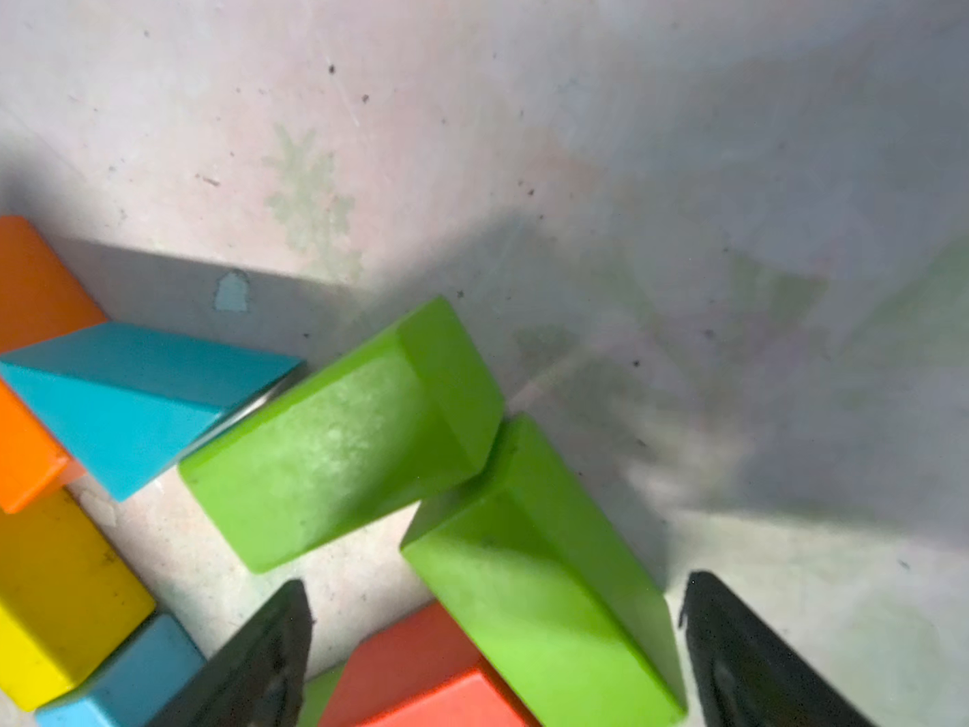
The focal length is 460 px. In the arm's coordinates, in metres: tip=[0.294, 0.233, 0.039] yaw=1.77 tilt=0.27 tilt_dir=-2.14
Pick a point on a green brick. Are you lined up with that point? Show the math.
Green brick: pixel (536, 590)
Where the gripper would land: (486, 588)
Offset right in the picture: about 0.010 m
Offset up in the picture: about 0.003 m
Picture right, in the arm's axes = (cos(yaw), sin(yaw)) = (cos(1.77), sin(1.77)) = (-0.198, 0.980)
Picture up, in the arm's axes = (-sin(yaw), cos(yaw)) = (-0.980, -0.198)
Move = offset right * picture right + offset up * picture up = 0.010 * (-0.198, 0.980) + 0.003 * (-0.980, -0.198) = (-0.005, 0.009) m
New position = tip + move = (0.294, 0.233) + (-0.005, 0.009) = (0.289, 0.242) m
Distance to move = sqrt((-0.005)^2 + 0.009^2) = 0.010 m
Lined up (within 0.02 m)? 0.010 < 0.02, so yes
